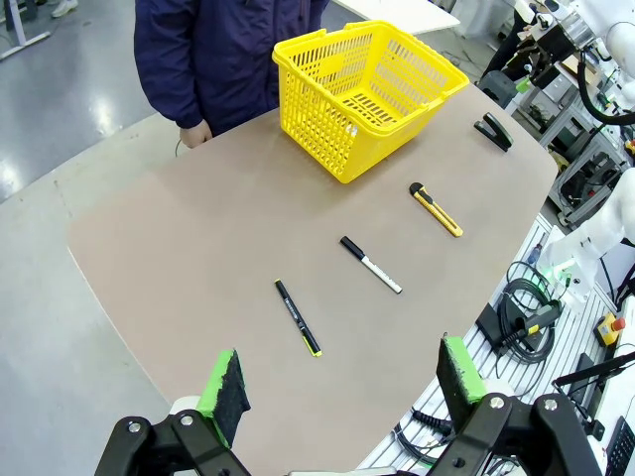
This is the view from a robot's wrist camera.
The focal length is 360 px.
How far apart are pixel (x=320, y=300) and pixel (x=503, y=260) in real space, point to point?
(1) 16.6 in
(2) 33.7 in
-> (1) 16.6 in
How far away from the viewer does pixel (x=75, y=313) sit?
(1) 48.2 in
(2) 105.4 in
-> (1) 48.2 in
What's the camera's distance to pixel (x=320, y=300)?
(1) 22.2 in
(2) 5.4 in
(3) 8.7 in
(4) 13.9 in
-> (1) 22.2 in
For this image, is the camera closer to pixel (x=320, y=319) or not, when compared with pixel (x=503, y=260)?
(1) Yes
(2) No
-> (1) Yes
